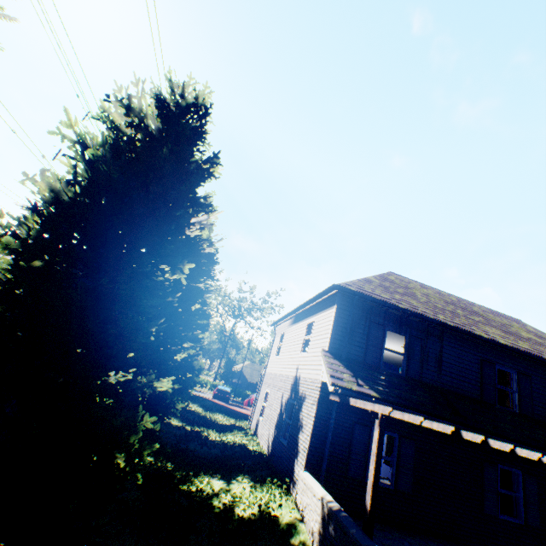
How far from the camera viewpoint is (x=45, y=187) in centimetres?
464

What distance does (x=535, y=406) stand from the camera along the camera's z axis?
428 inches

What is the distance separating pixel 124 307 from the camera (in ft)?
16.9

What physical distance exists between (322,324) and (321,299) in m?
1.19

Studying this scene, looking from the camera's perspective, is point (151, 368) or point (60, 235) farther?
point (151, 368)

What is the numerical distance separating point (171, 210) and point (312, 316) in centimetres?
889

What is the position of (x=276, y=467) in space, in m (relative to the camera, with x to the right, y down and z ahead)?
(0.15, 7.52, 10.58)

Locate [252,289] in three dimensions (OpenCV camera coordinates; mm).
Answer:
(-3988, 3174, 52094)

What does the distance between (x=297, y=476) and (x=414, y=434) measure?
429 centimetres

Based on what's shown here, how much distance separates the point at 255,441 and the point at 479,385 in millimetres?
10426

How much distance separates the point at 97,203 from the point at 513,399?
1552cm

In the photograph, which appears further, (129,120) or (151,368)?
(151,368)

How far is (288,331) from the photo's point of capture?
631 inches

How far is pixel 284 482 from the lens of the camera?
30.9 ft

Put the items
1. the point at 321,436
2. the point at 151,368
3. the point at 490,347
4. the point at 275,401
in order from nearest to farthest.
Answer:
the point at 321,436
the point at 151,368
the point at 490,347
the point at 275,401

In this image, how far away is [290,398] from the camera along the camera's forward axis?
11.7m

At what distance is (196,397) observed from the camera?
22.7 metres

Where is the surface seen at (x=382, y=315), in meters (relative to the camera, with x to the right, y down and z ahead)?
(4.27, 1.64, 10.62)

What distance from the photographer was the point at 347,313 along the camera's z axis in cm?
1032

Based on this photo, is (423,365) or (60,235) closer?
(60,235)

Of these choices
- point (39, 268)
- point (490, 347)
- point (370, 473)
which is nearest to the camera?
point (39, 268)

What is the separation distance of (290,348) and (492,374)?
8.59 metres

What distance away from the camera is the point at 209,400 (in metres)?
21.9
